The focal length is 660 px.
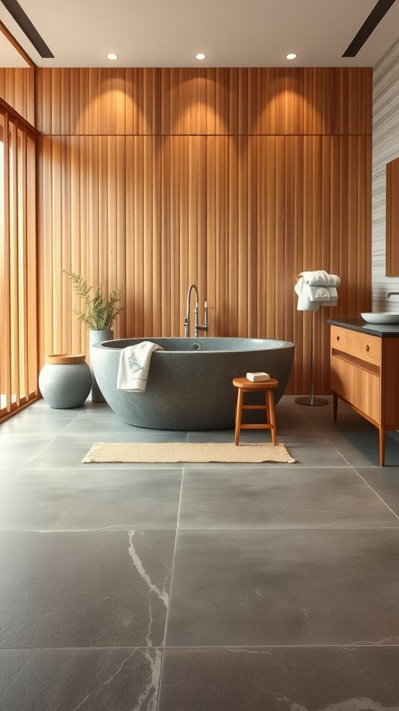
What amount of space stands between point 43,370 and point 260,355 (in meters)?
1.97

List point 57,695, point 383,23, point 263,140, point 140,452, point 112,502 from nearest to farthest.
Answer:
point 57,695 < point 112,502 < point 140,452 < point 383,23 < point 263,140

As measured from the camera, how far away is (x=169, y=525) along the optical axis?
2687 mm

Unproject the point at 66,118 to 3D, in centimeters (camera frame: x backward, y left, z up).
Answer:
(-591, 118, 210)

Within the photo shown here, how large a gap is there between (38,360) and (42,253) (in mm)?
958

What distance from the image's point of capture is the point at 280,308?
598 centimetres

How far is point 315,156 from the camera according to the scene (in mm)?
5909

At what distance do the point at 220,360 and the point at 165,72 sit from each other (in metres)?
2.97

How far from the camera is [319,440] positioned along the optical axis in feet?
14.1

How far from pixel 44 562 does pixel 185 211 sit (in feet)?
13.7

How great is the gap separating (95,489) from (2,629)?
1.36 m

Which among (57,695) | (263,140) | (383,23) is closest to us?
(57,695)

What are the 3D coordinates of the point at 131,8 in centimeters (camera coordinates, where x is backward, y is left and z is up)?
(-464, 47, 241)

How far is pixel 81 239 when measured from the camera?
19.6 ft

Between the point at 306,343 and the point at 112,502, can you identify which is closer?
the point at 112,502

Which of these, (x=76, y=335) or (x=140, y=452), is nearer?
(x=140, y=452)

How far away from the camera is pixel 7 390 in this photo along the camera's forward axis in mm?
5089

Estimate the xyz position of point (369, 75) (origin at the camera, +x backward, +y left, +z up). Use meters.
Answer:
(-5.83, -1.48, 2.44)

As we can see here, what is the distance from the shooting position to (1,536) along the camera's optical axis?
256 cm

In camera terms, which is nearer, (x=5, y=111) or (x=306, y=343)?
(x=5, y=111)

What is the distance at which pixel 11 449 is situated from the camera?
13.2ft

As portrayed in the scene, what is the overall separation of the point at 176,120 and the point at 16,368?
2582mm

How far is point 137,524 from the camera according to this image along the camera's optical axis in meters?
2.70
